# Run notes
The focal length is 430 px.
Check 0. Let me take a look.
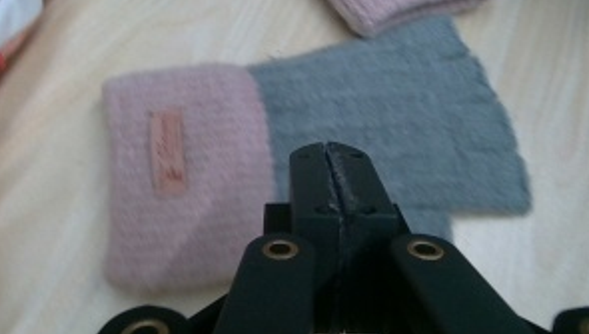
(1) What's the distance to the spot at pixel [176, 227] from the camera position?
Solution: Estimated at 146 millimeters.
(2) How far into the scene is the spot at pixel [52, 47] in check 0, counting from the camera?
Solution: Looks like 176 millimeters.
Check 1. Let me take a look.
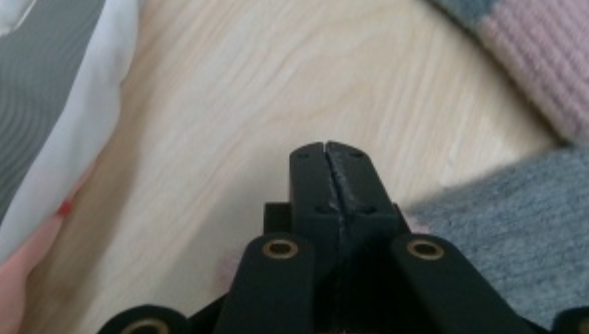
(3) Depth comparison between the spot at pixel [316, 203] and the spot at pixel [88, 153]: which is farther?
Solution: Looks like the spot at pixel [88, 153].
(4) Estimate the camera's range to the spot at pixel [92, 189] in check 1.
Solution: The depth is 121 millimeters.
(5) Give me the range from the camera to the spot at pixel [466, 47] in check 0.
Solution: I'd estimate 193 millimeters.
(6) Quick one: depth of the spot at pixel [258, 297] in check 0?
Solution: About 61 millimeters from the camera.
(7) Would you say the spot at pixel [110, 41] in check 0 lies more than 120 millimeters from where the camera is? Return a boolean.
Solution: True
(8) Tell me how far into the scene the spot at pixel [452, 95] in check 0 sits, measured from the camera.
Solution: The camera is 183 millimeters from the spot at pixel [452, 95] in check 0.
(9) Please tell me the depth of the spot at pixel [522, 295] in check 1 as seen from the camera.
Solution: The camera is 116 millimeters from the spot at pixel [522, 295] in check 1.
